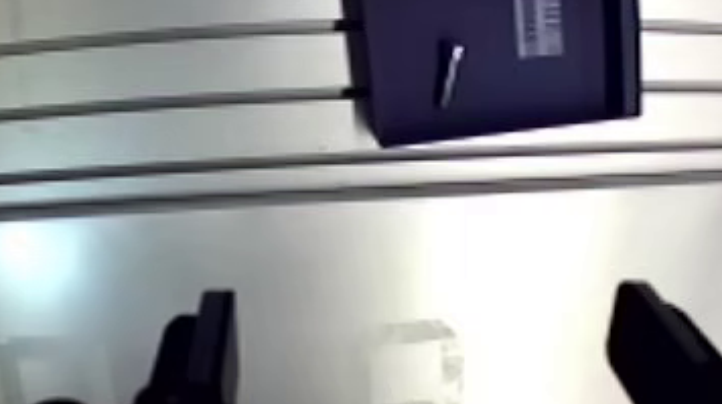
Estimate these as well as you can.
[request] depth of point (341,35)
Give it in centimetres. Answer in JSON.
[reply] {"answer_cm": 55.5}
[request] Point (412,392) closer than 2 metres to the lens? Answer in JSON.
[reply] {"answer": true}
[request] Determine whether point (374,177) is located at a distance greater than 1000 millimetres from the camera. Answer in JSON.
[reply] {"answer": false}
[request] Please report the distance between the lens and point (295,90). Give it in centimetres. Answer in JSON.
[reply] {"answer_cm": 56.9}
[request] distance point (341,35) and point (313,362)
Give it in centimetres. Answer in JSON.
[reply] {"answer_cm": 26.3}
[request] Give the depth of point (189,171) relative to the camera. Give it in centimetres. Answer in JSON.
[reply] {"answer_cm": 57.6}
